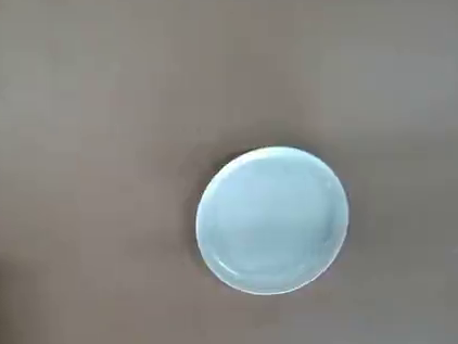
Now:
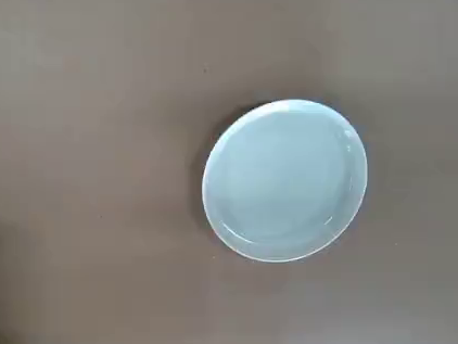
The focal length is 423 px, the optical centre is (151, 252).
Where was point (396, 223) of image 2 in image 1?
[380, 257]
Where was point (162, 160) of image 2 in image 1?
[159, 201]
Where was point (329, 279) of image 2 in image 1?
[319, 311]
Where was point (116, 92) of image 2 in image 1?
[117, 143]
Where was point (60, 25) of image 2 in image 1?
[68, 86]
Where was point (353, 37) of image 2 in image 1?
[327, 92]
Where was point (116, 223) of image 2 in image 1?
[118, 259]
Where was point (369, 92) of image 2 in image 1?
[345, 139]
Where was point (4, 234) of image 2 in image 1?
[15, 271]
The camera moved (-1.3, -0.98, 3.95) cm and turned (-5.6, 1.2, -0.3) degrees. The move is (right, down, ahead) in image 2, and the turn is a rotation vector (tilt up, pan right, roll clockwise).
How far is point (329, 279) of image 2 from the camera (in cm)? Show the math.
In image 1: (319, 311)
Lens distortion: small
Corrected for the turn = (319, 311) rotated by (5.6, -1.2, 0.3) degrees = (307, 270)
Shift in x = 307 - 329 = -22 px
Pixels from centre = 307 - 151 = 156 px
Depth = (focal length * move right - pixels from centre * move ahead) / shift = (423 * (-1.3) - 156 * 3.95) / (-22) = (-549.9 - 616.2) / (-22) = -1166.1 / (-22) = 53.0 cm
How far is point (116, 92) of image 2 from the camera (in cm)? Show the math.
In image 1: (117, 143)
Lens distortion: small
Corrected for the turn = (117, 143) rotated by (5.6, -1.2, 0.3) degrees = (108, 97)
Shift in x = 108 - 116 = -8 px, too small to triangulate
Depth ~ 45.0 cm
